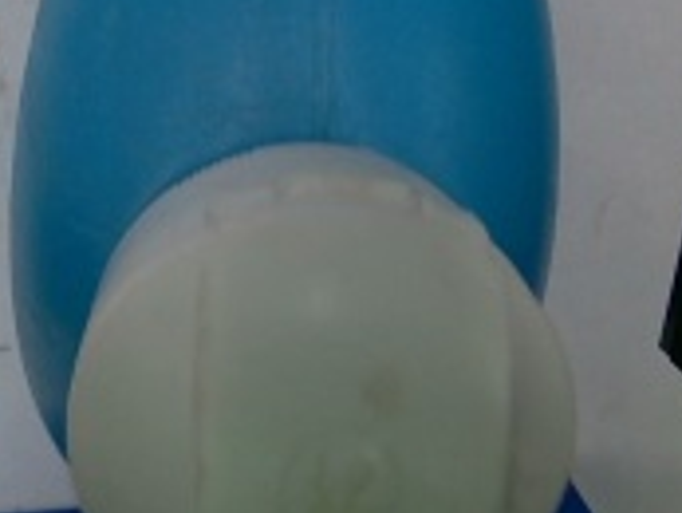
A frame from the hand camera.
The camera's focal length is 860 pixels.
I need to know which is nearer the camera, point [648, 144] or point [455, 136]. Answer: Point [455, 136]
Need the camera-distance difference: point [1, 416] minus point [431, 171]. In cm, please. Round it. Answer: 19 centimetres
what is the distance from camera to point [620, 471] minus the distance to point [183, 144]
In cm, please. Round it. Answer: 23 centimetres
